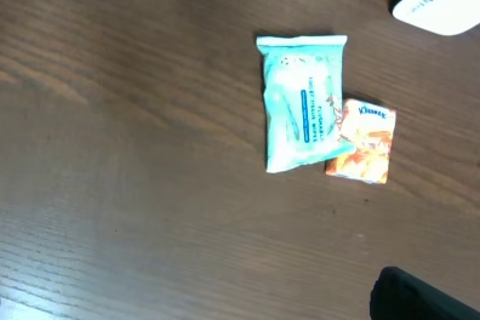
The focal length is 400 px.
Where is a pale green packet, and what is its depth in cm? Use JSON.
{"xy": [302, 64], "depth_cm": 36.8}
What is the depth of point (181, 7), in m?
0.374
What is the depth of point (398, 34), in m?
0.428
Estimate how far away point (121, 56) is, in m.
0.358
